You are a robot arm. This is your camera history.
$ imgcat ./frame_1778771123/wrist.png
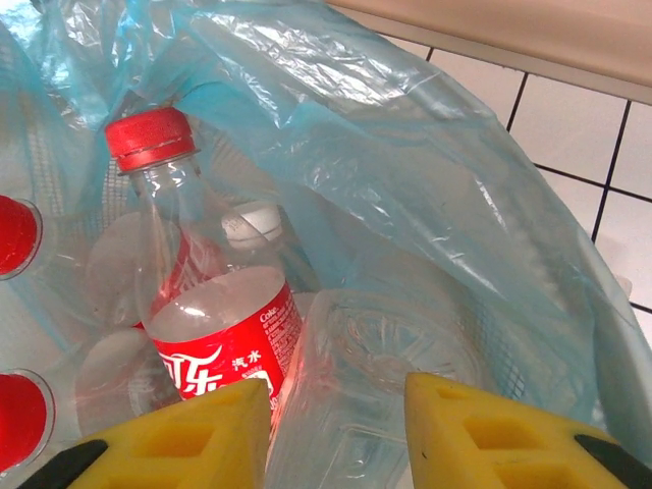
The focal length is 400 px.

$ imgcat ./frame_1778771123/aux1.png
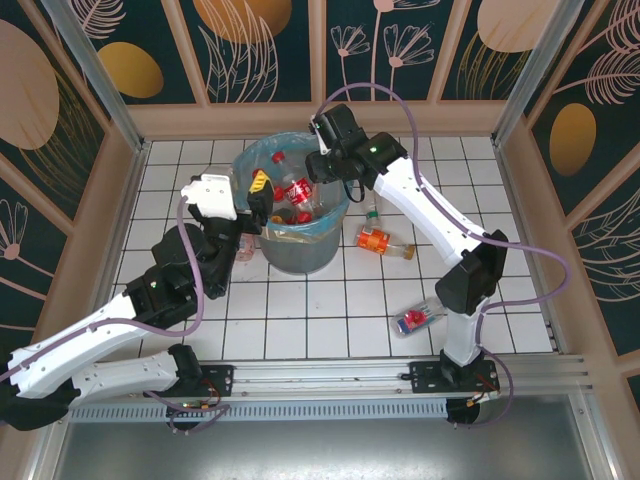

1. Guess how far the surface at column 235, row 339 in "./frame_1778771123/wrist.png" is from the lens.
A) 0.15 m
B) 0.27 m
A
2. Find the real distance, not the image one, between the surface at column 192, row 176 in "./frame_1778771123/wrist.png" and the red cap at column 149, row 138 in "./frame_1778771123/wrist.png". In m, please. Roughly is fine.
0.02 m
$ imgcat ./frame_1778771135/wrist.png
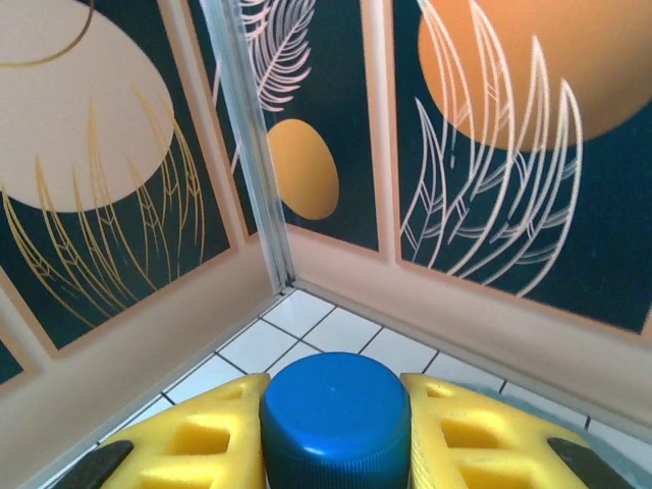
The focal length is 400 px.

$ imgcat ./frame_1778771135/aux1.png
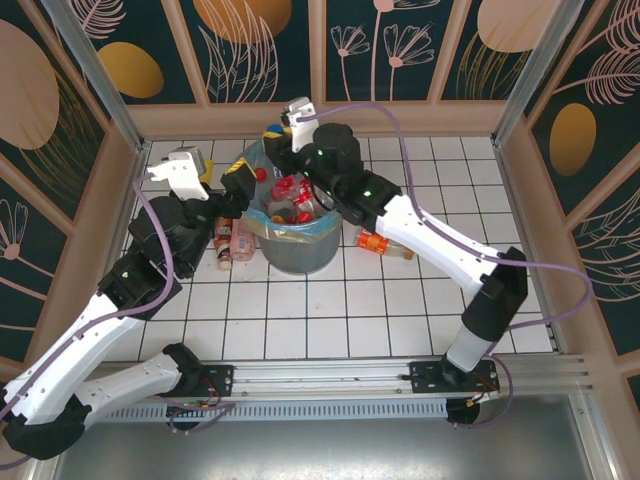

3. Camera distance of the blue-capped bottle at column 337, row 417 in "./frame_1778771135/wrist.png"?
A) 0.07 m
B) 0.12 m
A
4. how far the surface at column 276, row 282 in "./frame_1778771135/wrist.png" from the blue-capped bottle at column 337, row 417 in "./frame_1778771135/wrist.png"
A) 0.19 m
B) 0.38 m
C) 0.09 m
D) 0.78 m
D
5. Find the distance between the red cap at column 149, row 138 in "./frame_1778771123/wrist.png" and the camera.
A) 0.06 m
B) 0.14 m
B
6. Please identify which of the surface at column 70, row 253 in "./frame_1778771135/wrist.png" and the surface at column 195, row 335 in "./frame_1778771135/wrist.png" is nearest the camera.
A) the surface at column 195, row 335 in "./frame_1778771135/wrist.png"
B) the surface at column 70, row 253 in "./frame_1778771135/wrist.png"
B
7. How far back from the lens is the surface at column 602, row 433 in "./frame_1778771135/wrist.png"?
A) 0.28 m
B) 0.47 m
B
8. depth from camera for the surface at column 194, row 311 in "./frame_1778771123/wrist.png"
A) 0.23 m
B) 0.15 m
B
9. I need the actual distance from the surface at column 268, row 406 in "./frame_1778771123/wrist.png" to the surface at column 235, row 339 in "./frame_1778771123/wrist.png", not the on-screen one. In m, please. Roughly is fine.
0.06 m
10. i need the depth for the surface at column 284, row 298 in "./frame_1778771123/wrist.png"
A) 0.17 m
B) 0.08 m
A
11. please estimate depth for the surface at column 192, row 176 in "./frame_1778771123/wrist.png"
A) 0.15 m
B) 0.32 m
A
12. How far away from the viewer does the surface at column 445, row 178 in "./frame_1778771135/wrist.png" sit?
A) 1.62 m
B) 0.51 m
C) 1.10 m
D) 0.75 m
B
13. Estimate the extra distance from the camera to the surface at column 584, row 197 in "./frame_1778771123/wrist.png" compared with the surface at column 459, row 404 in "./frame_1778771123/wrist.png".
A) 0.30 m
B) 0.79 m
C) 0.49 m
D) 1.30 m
A
